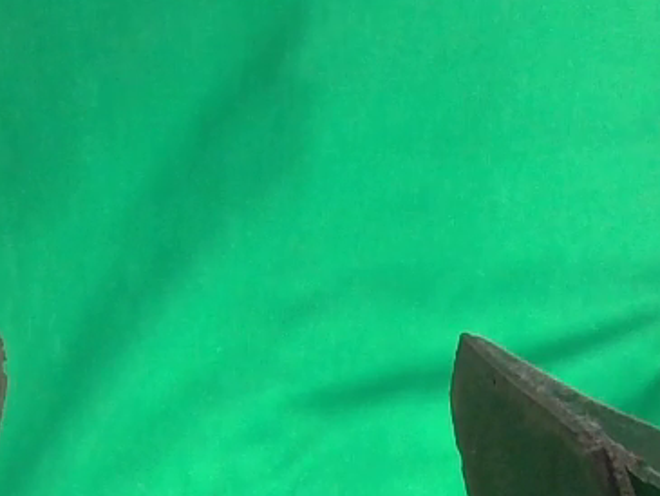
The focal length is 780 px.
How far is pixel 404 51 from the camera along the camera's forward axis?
0.282 metres

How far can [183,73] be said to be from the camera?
0.240 metres

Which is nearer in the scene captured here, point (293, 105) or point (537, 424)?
point (537, 424)

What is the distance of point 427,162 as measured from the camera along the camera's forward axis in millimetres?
304

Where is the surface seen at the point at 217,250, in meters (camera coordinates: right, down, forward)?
(-0.039, 0.001, 0.268)

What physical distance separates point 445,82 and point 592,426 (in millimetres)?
211

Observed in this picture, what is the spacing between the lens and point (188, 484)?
29.2 centimetres

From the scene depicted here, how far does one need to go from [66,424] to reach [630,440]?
0.205 m

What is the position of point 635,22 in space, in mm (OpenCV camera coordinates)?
(125, -93, 340)

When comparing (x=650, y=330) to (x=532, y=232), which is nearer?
(x=532, y=232)

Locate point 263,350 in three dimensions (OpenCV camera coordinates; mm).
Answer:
(-26, 38, 292)

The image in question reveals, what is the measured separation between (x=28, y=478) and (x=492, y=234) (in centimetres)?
20.6

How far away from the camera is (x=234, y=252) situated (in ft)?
0.890

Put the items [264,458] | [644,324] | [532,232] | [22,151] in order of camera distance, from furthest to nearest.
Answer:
[644,324], [532,232], [264,458], [22,151]

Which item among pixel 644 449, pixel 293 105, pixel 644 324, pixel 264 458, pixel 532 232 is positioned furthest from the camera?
pixel 644 324

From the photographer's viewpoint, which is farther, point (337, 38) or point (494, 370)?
point (337, 38)

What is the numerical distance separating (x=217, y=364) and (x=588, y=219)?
18.4 cm

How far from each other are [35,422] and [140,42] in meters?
0.129

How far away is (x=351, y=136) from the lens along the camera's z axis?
0.281 meters

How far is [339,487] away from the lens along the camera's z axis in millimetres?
337

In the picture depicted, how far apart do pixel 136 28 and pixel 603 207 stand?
0.231 meters

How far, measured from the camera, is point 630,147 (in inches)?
14.33

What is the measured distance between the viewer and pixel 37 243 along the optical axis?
23.3 cm
